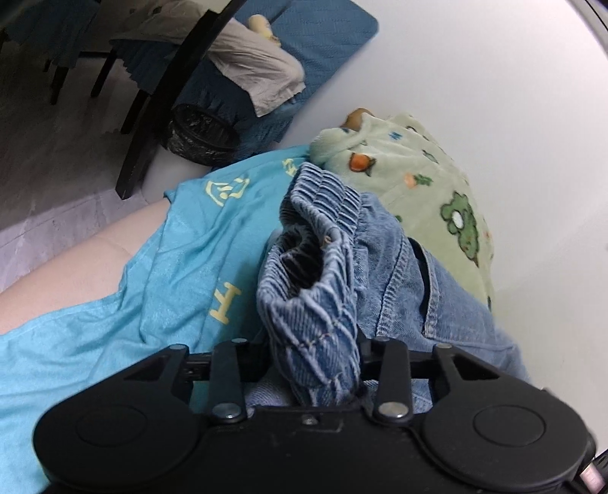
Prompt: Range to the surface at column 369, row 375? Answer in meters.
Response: Approx. 0.103 meters

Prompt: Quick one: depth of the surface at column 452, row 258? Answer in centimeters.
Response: Approx. 56.5 centimeters

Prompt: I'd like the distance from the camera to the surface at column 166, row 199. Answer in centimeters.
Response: Approx. 29.0 centimeters

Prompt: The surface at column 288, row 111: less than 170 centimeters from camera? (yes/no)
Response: Yes

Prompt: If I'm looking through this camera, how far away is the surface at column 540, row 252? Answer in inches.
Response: Approx. 39.7 inches

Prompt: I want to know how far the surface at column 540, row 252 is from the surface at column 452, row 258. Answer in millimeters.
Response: Approx. 895 millimeters

